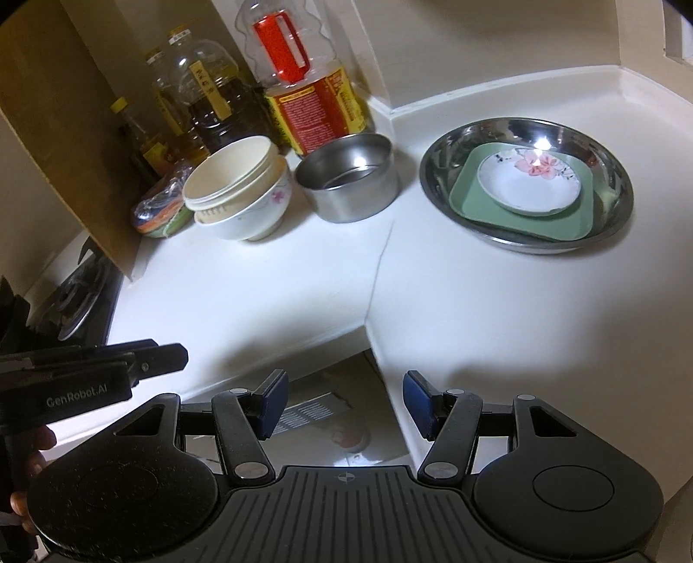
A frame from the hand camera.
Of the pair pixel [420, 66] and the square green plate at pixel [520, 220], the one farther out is pixel [420, 66].
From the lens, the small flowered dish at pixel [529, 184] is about 273 millimeters away.
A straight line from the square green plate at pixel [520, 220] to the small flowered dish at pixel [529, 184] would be 58 millimeters long.
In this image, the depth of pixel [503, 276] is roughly 238 millimeters.
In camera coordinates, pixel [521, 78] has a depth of 320 millimeters.
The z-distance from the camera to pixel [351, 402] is 426 millimeters.
